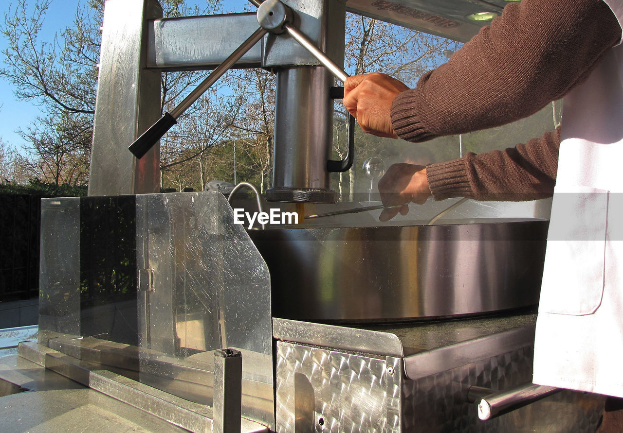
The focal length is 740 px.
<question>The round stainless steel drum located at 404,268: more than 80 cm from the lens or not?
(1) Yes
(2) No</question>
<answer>1</answer>
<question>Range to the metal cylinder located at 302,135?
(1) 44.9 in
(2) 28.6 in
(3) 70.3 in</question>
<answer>3</answer>
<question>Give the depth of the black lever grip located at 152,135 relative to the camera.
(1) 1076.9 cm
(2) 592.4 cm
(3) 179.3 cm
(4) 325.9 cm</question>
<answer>3</answer>
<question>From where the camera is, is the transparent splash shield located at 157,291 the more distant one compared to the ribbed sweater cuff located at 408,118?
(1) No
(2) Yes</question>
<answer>2</answer>
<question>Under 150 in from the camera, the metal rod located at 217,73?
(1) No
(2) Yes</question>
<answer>2</answer>
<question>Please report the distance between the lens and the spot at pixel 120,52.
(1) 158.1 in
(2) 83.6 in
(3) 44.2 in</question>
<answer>2</answer>
